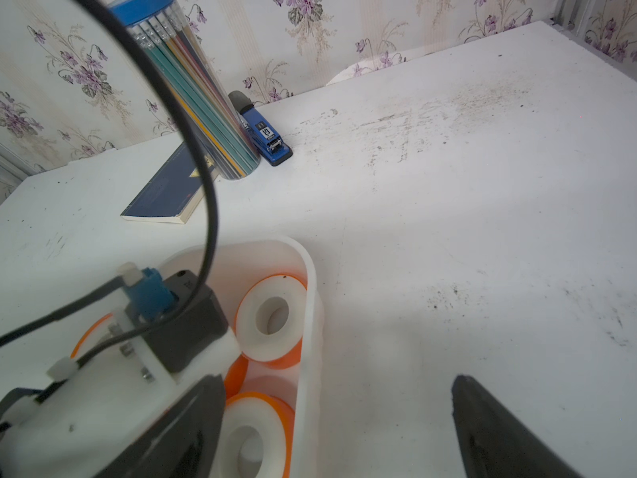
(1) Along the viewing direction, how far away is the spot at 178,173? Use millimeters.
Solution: Depth: 448 mm.
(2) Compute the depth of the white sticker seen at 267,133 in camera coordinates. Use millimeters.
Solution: Close to 384 mm.
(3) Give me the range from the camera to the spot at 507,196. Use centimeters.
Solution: The depth is 25.5 cm.
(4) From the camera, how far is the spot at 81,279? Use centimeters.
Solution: Its depth is about 38.0 cm.
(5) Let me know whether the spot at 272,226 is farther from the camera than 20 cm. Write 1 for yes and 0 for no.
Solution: 1
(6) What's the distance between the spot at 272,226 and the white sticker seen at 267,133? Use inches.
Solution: Approximately 5.5 in.
